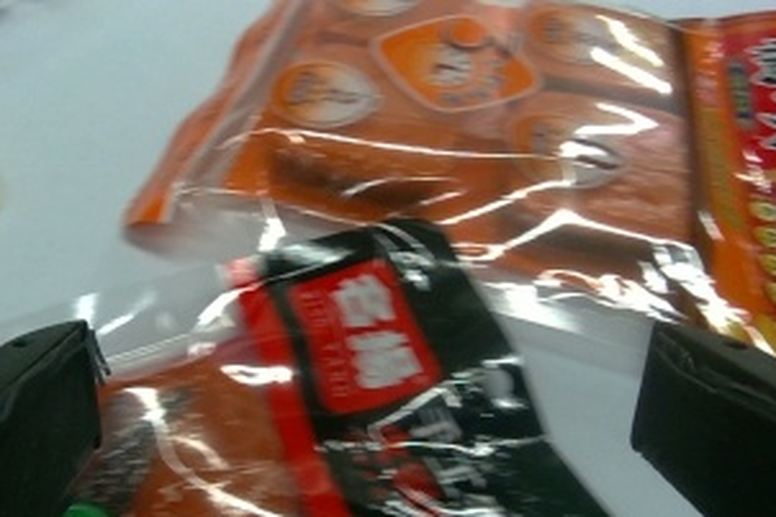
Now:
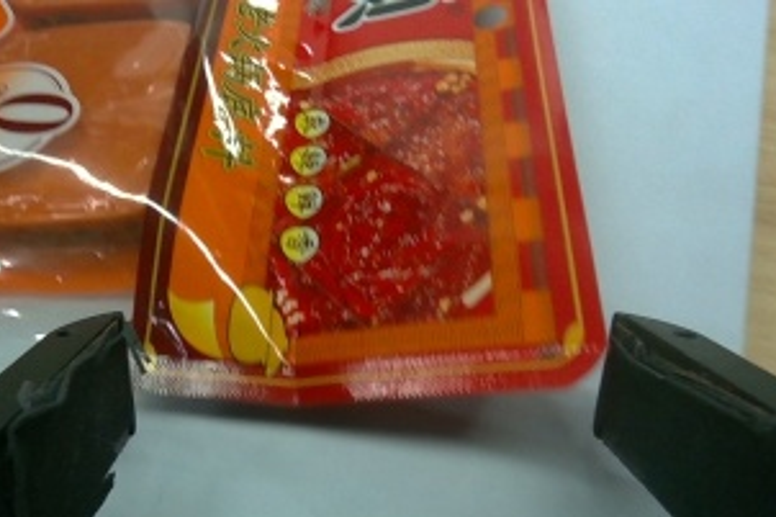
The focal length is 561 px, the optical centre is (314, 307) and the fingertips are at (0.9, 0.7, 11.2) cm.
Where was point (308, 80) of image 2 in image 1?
[759, 179]
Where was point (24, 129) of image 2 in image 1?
[593, 164]
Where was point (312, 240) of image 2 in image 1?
out of view
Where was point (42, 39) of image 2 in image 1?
[564, 99]
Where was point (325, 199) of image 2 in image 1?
out of view
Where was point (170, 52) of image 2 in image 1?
[669, 134]
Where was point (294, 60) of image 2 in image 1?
[737, 161]
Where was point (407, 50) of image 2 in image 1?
out of view
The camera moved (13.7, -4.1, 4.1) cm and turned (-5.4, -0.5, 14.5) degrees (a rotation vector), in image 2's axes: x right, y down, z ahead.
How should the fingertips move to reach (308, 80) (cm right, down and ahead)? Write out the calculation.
In image 1: (759, 179)
Lens distortion: small
With the camera's turn undone = (759, 179) rotated by (5.4, 0.5, -14.5) degrees = (728, 7)
Disparity in x = 728 - 308 = 420 px
Pixels from centre = 728 - 314 = 414 px
Depth = (focal length * move right - pixels from centre * move ahead) / disparity = (561 * 13.7 - 414 * 4.1) / 420 = (7685.7 - 1697.4) / 420 = 5988.3 / 420 = 14.3 cm
Right of the camera = (x - centre x) * depth / focal length = (308 - 314) * 14.3 / 561 = -0.2 cm
Down from the camera = (y - centre y) * depth / focal length = (80 - 307) * 14.3 / 561 = -5.8 cm
From the fingertips = (right, down, depth) - fingertips = (-0.2, -5.8, 14.3) - (0.9, 0.7, 11.2) = (-1.1, -6.5, 3.1) cm
Would closing now pinch that exact spot? no
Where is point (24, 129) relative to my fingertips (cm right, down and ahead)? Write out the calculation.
In image 1: (593, 164)
Lens distortion: small
With the camera's turn undone = (593, 164) rotated by (5.4, 0.5, -14.5) degrees = (556, 36)
Disparity in x = 556 - 24 = 532 px
Pixels from centre = 556 - 314 = 242 px
Depth = (focal length * move right - pixels from centre * move ahead) / disparity = (561 * 13.7 - 242 * 4.1) / 532 = (7685.7 - 992.2) / 532 = 6693.5 / 532 = 12.6 cm
Right of the camera = (x - centre x) * depth / focal length = (24 - 314) * 12.6 / 561 = -6.5 cm
Down from the camera = (y - centre y) * depth / focal length = (129 - 307) * 12.6 / 561 = -4.0 cm
From the fingertips = (right, down, depth) - fingertips = (-6.5, -4.0, 12.6) - (0.9, 0.7, 11.2) = (-7.4, -4.7, 1.4) cm
Would closing now pinch that exact spot? no
